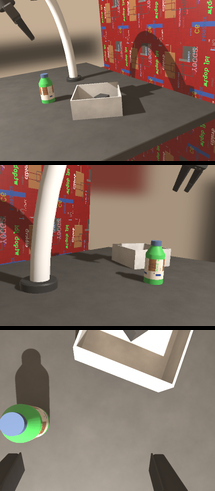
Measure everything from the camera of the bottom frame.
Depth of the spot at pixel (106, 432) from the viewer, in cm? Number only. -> 39.7
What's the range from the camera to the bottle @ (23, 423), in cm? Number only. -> 26.4
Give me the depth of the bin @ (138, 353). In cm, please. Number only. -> 40.7
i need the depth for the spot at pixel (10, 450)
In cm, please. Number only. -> 37.7
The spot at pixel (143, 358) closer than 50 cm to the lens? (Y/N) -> Y
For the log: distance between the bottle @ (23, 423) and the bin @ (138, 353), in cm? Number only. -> 25.1
